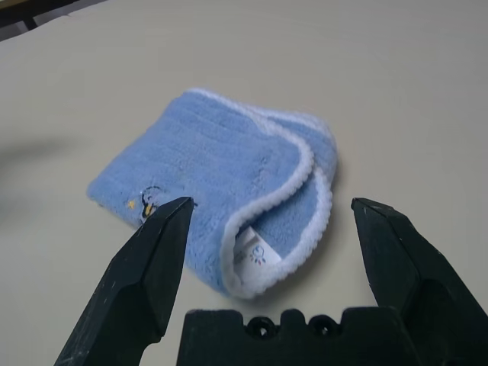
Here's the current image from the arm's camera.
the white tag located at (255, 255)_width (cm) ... 2
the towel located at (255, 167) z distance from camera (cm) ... 20
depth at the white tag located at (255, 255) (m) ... 0.16
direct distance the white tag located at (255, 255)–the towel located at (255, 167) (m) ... 0.06
